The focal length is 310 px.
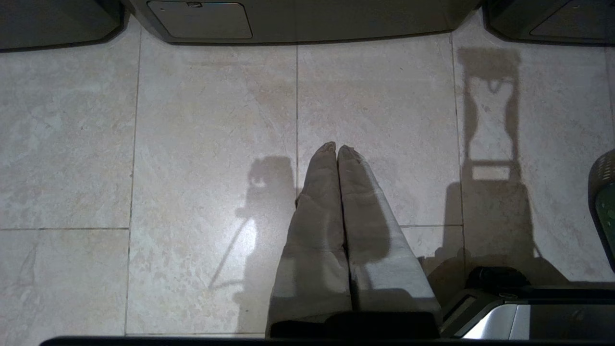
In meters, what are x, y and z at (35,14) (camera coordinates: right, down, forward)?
(-0.473, -0.279, 0.549)

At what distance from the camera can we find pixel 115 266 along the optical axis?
2.052 ft

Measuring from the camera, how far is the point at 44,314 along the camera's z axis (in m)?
0.619

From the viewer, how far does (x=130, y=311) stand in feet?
2.026

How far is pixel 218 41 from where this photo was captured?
63.5 centimetres

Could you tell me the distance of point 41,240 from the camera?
2.073ft

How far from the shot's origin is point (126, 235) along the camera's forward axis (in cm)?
63.0

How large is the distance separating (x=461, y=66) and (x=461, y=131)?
142 millimetres

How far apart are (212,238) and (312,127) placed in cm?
30.1

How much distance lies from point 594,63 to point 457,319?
25.62 inches

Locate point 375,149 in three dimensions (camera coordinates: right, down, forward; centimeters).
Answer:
(14.0, -5.2, 64.6)

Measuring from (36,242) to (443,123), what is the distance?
86.4cm

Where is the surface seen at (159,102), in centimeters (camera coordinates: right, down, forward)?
(-30.6, -15.1, 65.3)

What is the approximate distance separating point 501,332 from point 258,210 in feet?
1.432

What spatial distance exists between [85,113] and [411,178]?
0.683 m

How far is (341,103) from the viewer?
65.6 centimetres

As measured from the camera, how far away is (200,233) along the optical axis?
0.629 m

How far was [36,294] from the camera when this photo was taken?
2.043 feet
